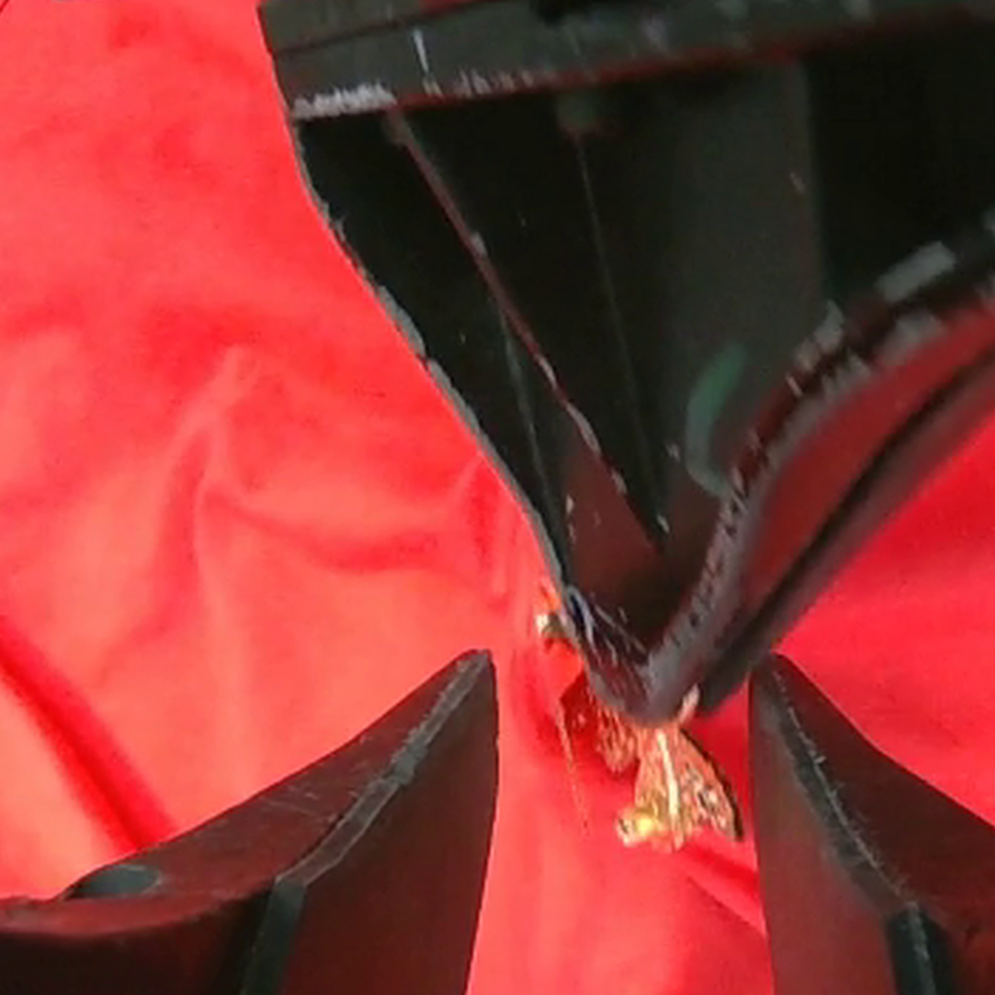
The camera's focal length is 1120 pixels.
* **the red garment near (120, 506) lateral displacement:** 4.0 in left
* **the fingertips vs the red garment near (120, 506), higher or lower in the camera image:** lower
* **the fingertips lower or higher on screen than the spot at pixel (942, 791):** higher
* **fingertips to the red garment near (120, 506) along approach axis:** 2.5 in
